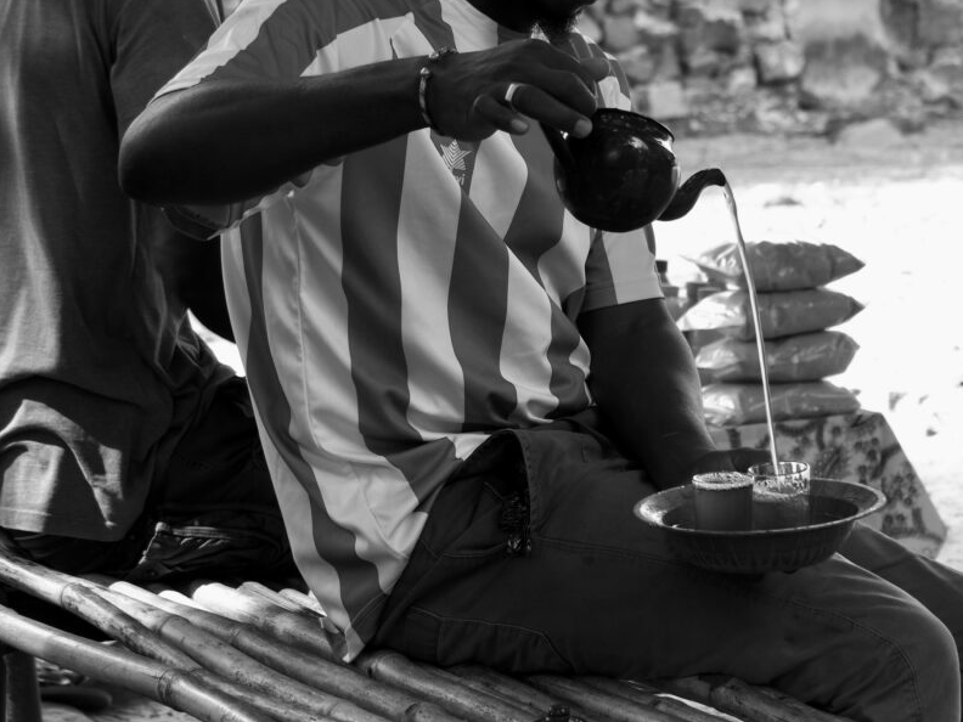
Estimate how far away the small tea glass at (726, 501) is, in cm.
201.2
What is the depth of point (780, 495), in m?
2.096
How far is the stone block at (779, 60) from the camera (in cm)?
1118.0
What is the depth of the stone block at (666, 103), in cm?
1110.9
